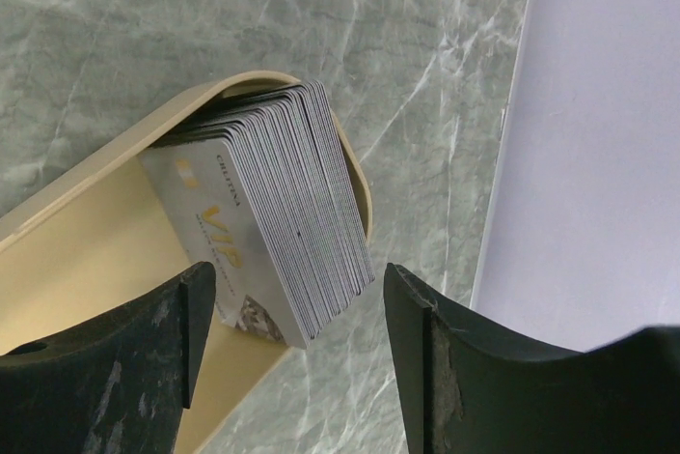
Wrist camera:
Distance from the fingertips to the credit cards @ (298, 208): 0.023 meters.
The horizontal offset in the image from the tool tip to the tan tray @ (72, 252) is 0.083 meters left.
Only counting the approach direction, the tan tray @ (72, 252) is forward of the fingertip plane by 0.007 meters.
